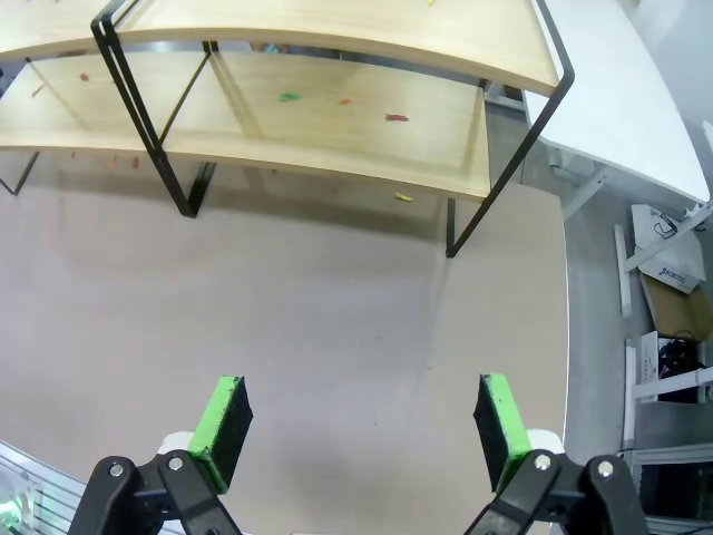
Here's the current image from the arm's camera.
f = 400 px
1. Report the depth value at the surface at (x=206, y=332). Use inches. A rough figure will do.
21 inches
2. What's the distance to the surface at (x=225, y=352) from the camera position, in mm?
515 millimetres
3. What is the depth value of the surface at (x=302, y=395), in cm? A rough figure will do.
51 centimetres
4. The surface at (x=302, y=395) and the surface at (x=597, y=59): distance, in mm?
1116 millimetres
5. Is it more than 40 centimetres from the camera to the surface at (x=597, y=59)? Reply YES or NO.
YES
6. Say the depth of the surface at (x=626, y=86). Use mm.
837 millimetres
